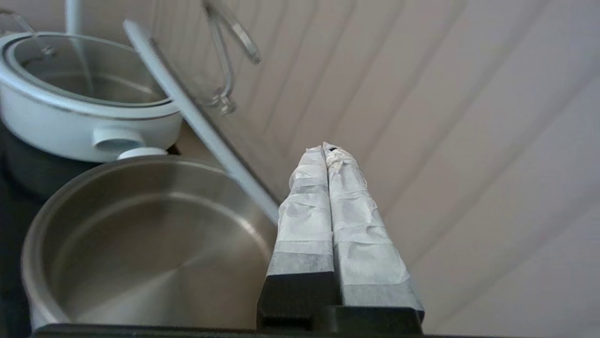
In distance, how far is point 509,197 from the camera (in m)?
0.341

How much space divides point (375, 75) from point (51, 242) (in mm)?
461

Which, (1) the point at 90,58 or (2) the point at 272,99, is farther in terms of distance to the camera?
(1) the point at 90,58

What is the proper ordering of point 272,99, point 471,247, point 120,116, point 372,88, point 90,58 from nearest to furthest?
point 471,247 < point 372,88 < point 120,116 < point 272,99 < point 90,58

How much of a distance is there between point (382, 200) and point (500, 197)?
0.154m

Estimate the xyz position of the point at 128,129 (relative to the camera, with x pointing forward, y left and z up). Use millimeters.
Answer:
(533, 307, 71)

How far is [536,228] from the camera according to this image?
12.80 inches

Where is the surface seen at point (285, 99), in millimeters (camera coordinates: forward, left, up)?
(580, 31, 135)

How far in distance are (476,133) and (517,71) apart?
0.076m

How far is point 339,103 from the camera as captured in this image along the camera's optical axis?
493 millimetres

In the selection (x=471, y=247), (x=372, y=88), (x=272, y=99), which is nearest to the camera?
(x=471, y=247)

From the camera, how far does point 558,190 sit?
310 mm

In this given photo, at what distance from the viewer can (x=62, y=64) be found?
2.095 feet

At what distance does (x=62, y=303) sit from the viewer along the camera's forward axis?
0.350m

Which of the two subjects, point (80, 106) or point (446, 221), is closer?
point (446, 221)

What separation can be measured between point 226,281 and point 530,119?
450 mm

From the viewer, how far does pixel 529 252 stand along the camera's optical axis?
332 millimetres

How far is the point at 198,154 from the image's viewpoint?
0.703m

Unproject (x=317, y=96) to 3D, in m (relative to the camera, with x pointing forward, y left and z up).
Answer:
(0.522, -0.027, 0.126)

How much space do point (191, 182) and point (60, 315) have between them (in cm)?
27.0

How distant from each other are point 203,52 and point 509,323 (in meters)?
0.808

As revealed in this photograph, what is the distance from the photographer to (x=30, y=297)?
271mm
